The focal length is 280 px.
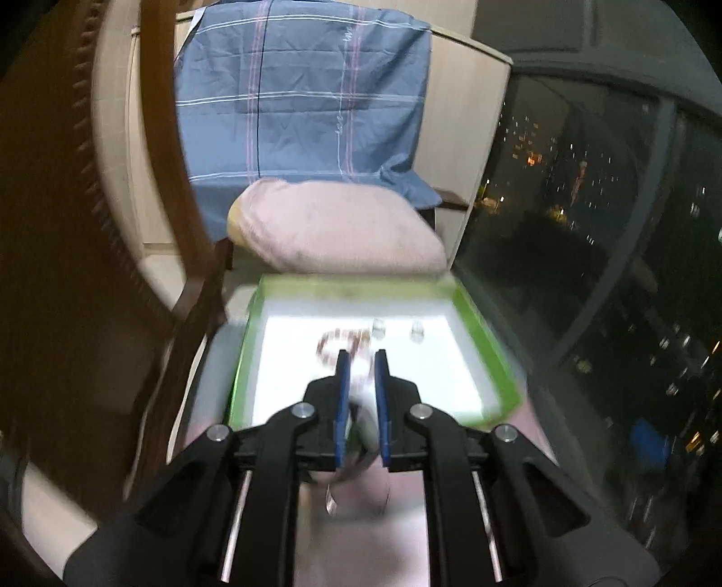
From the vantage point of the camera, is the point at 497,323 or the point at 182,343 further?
the point at 497,323

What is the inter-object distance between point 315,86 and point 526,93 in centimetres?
83.5

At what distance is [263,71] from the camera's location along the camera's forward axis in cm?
68.2

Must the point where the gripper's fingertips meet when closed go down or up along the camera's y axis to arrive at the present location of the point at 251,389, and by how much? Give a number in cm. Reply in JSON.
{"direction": "down", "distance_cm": 7.8}

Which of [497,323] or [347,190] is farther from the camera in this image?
[497,323]

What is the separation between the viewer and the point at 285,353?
337 mm

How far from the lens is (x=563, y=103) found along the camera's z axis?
1.986 feet

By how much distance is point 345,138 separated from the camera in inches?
35.07

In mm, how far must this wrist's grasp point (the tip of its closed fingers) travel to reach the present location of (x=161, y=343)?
182

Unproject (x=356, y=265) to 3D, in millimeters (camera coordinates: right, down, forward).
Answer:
(-6, -30, 406)

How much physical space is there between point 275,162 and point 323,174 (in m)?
0.175

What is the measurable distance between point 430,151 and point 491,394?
3.246 ft

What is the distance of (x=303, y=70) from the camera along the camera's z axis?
0.715 meters

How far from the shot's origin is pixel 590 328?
590mm

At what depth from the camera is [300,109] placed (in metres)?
0.796

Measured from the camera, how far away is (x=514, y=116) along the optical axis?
0.871 meters

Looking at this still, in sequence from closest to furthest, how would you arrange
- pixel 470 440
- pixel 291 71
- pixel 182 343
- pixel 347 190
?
pixel 470 440 < pixel 182 343 < pixel 347 190 < pixel 291 71

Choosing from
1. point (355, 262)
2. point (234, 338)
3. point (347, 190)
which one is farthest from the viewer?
point (347, 190)

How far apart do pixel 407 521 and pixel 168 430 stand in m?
0.227

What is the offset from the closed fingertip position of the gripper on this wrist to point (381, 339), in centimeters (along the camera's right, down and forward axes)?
(2.8, 3.8, 24.5)

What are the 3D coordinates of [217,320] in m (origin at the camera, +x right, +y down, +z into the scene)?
(-0.175, 0.042, 0.306)

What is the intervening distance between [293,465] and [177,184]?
10.62 inches

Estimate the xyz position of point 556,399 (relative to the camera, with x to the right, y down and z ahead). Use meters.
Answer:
(0.642, 0.373, 0.687)

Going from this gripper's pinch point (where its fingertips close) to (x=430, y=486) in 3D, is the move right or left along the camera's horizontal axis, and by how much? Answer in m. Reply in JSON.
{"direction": "right", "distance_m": 0.016}

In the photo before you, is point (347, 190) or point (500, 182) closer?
point (347, 190)

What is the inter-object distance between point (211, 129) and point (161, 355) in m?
0.858

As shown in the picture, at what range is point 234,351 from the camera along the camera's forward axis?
29.2 cm
